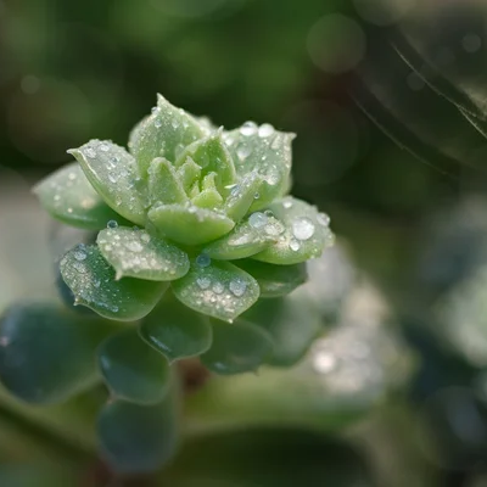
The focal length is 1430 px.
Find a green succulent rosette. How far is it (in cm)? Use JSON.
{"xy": [167, 275], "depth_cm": 21.8}
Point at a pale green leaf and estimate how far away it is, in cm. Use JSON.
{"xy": [106, 286], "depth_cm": 22.0}
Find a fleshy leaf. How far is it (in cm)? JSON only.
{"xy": [45, 351], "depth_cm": 25.0}
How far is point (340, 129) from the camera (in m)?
0.417
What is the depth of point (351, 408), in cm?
27.1
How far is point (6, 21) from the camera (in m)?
0.394
